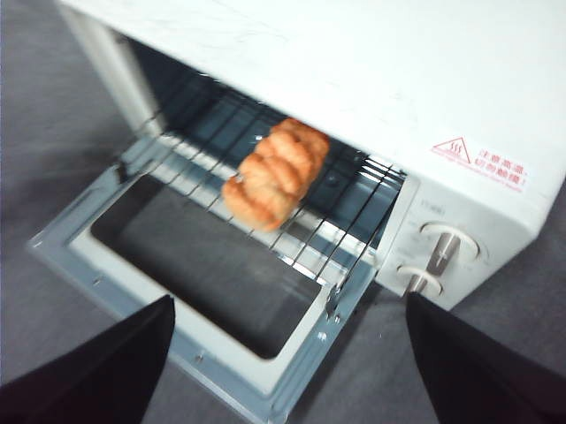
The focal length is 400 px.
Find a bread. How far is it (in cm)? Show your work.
Position in the image: (278, 174)
Endpoints: (250, 154), (304, 194)
Size in pixels = √((304 - 250)² + (194 - 154)²) = 67 px
Actual size ≈ 5.4 cm
Distance from the camera = focal length × actual size / size in pixels = 400 × 5.4 / 67 = 32.2 cm
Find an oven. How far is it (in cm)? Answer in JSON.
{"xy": [425, 198], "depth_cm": 22.9}
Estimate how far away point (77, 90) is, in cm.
53.4
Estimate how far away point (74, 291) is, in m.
0.403
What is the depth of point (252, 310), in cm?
38.7
